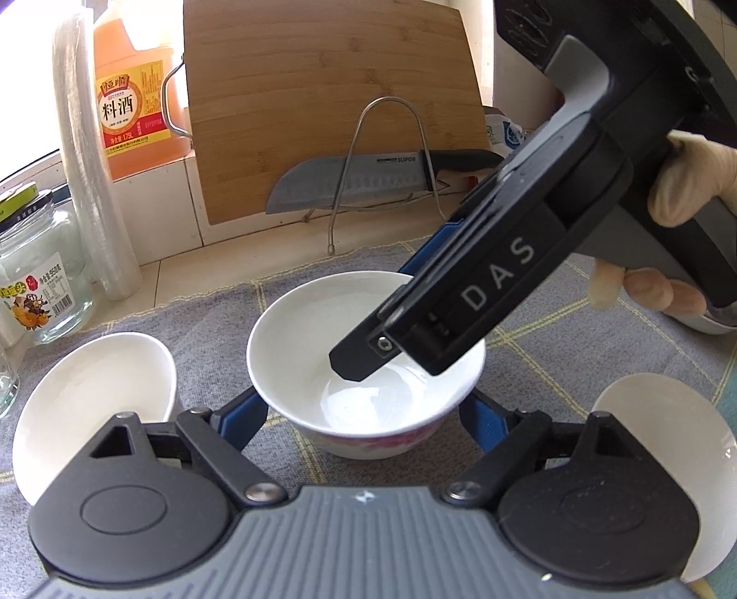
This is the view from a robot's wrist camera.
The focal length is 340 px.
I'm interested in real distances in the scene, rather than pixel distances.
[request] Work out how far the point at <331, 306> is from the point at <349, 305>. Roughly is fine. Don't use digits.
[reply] nine millimetres
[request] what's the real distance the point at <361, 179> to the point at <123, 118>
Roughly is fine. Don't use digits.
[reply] two hundred sixty-six millimetres
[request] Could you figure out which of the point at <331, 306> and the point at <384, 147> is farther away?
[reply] the point at <384, 147>
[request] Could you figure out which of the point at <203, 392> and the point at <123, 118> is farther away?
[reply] the point at <123, 118>
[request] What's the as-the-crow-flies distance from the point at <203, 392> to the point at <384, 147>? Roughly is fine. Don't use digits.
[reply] two hundred seventy-six millimetres
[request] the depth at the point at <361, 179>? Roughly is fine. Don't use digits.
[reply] three hundred nineteen millimetres
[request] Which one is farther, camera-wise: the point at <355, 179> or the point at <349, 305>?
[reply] the point at <355, 179>
